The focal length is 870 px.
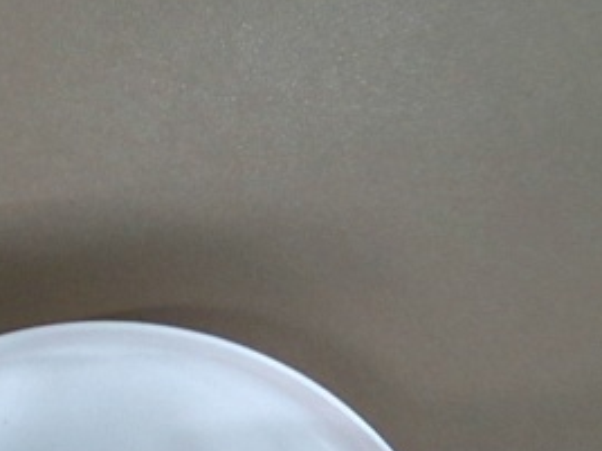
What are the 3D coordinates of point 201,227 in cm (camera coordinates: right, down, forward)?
(-2.6, 0.1, 22.4)

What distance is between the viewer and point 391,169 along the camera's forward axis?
0.233 m

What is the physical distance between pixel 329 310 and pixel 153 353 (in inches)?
1.88

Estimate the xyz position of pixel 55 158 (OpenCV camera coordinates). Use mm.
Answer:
(-63, -17, 216)

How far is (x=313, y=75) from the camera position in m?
0.227

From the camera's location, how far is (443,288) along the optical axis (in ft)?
0.778

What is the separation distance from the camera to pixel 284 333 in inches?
9.05

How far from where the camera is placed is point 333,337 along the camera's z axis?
0.232 m

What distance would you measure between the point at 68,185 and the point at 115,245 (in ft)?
0.064

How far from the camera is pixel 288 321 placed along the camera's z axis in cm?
23.0

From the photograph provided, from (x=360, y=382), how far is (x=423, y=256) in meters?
0.037

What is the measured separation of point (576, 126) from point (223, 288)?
0.101 m

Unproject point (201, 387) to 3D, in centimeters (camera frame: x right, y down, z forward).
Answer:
(-2.6, 4.1, 21.9)

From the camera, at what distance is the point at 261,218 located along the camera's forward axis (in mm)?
227

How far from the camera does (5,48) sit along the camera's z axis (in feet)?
0.695

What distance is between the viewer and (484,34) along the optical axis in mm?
235

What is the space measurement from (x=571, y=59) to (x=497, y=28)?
2.1cm
